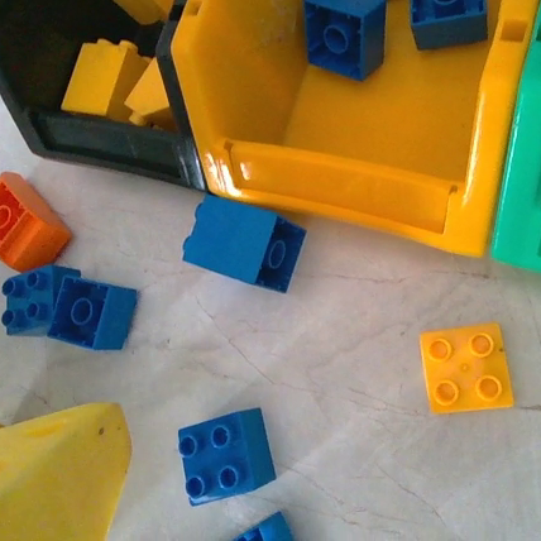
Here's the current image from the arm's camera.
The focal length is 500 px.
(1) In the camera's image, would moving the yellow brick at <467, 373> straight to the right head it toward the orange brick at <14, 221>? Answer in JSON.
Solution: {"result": "no"}
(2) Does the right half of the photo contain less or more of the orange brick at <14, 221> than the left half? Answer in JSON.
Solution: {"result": "less"}
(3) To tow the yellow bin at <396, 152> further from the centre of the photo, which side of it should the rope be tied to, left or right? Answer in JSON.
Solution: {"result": "right"}
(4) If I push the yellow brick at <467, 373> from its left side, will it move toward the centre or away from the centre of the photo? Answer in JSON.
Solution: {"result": "away from the centre"}
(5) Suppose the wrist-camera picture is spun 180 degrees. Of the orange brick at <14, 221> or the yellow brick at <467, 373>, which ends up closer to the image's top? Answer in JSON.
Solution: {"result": "the yellow brick"}
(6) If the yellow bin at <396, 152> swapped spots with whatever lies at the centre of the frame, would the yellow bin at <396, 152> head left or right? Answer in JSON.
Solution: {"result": "left"}
